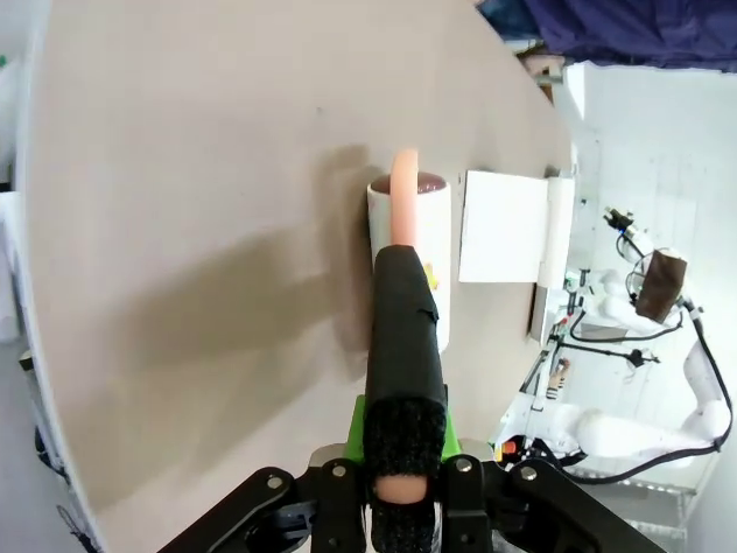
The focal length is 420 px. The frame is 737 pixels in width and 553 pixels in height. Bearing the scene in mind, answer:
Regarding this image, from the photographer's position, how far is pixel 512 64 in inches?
18.23

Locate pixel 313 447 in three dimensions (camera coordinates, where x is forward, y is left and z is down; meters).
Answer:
(0.232, 0.032, 0.100)

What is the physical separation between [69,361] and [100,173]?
0.198 feet

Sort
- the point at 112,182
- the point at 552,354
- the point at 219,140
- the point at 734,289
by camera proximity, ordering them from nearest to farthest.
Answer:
the point at 112,182
the point at 219,140
the point at 552,354
the point at 734,289

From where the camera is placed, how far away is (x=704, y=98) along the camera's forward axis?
2652 mm

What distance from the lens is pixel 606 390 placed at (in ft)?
11.372

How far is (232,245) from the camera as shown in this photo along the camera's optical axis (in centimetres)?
16.4

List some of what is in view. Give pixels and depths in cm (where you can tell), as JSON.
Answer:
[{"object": "roller", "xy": [411, 245]}, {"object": "table", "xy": [194, 229], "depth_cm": 14.6}]

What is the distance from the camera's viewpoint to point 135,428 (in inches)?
5.25

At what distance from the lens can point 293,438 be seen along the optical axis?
0.215 metres

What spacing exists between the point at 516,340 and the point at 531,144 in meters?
0.326

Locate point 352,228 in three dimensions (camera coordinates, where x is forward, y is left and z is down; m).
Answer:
(0.234, 0.009, -0.027)

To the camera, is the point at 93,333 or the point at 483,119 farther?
the point at 483,119

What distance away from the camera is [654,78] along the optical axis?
2.914 meters

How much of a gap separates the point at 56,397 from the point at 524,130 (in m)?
0.591

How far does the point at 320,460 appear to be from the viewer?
0.352ft

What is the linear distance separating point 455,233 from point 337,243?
0.167 m

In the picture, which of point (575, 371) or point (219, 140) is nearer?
point (219, 140)
